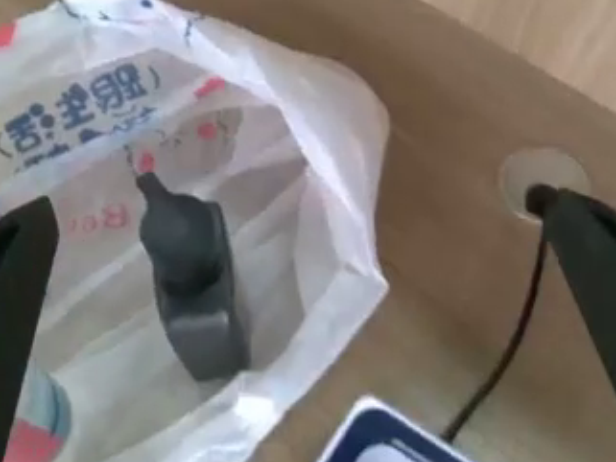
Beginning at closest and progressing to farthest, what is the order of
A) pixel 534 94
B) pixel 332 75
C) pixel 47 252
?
pixel 47 252
pixel 332 75
pixel 534 94

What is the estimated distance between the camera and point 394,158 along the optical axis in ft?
1.412

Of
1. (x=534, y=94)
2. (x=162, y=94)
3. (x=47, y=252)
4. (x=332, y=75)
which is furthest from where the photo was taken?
(x=534, y=94)

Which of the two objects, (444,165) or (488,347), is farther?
(444,165)

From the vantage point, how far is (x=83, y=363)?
1.160 feet

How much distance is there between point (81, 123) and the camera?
1.280 ft

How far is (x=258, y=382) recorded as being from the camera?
292 millimetres

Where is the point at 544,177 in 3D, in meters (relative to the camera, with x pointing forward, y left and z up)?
(0.422, -0.151, 0.034)

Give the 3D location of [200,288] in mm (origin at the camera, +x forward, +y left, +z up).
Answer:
(270, 47, -25)

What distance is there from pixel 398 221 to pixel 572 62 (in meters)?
0.162

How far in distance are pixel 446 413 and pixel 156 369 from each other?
164 mm

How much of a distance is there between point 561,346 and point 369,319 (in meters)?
0.109

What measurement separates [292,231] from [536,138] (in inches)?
7.06

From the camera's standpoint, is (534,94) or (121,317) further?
(534,94)

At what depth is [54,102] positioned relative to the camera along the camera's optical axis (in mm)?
383

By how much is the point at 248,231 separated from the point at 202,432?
0.439 ft

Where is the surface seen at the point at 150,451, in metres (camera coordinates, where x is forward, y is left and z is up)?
(0.312, 0.080, -0.113)

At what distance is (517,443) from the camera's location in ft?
1.130

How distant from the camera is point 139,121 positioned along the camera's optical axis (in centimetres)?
38.9

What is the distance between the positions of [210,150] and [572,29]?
0.807 feet

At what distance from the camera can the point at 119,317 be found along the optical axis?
36.9 cm

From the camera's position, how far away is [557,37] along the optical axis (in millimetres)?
434

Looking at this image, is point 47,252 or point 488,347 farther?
point 488,347
